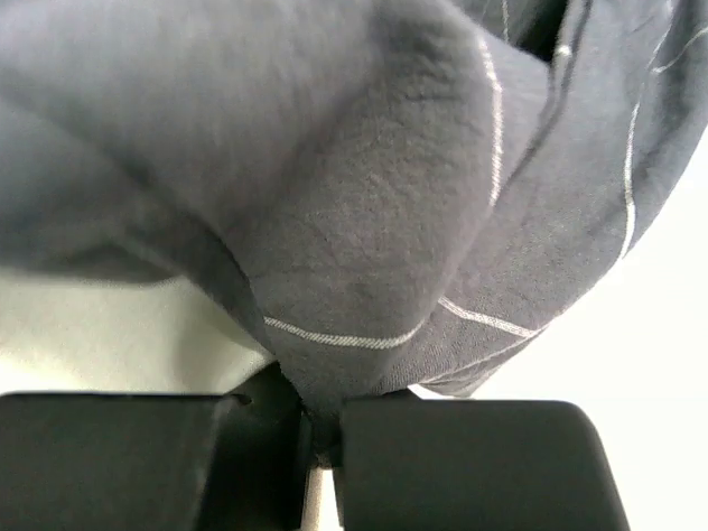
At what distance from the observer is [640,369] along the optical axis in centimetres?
32.8

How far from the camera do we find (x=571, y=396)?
31.9cm

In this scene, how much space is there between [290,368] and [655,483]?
0.350 metres

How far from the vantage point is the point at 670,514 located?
310 mm

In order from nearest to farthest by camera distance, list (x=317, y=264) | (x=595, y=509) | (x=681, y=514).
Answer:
(x=595, y=509) → (x=317, y=264) → (x=681, y=514)

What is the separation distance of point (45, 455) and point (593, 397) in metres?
0.363

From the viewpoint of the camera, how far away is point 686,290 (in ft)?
1.093

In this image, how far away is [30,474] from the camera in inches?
1.17

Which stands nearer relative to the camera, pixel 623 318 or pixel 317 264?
pixel 317 264

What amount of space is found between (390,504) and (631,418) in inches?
14.56

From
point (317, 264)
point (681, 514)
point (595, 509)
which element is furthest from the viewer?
point (681, 514)

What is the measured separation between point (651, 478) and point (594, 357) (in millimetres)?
93

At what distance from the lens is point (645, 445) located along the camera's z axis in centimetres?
31.6

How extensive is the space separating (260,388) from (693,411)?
379 millimetres

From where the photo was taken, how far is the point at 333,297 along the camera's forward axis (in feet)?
0.275

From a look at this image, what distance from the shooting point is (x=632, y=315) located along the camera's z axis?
0.332 metres

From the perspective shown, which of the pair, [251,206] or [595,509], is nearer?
[595,509]

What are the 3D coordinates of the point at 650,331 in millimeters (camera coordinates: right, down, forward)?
(229, 51, 333)

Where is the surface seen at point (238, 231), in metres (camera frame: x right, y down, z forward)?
(-0.025, -0.007, 0.093)

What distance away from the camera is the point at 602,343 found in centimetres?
32.8

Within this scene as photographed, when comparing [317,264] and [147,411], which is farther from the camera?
[317,264]

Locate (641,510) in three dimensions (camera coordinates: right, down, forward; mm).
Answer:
(205, 174, 305)
